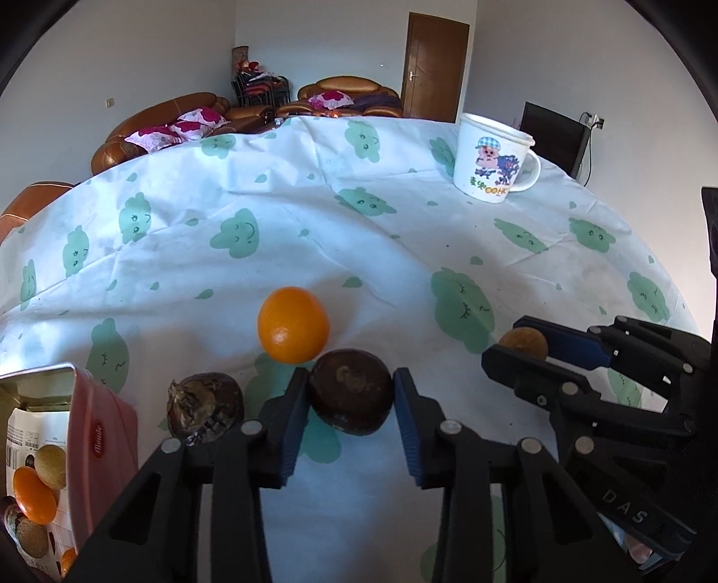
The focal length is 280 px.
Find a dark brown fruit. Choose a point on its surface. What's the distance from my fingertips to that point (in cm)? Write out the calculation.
Where the fingertips would meet: at (350, 378), depth ≈ 13.1 cm
Dark brown fruit: at (350, 383), depth ≈ 10.6 cm
Ahead = object depth − fingertip depth = 10.6 − 13.1 = -2.5 cm
Right of the fingertips ≈ 0.0 cm
Down from the fingertips ≈ -0.4 cm
Total distance = √(ahead² + right² + down²) = √((-2.5)² + 0.0² + (-0.4)²) = 2.5 cm
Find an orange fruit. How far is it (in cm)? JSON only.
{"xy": [292, 320], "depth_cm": 12.4}
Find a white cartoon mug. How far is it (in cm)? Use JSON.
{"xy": [497, 163], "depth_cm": 24.6}
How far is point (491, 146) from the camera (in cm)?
23.4
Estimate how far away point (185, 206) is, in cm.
23.6
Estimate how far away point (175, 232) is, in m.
0.215
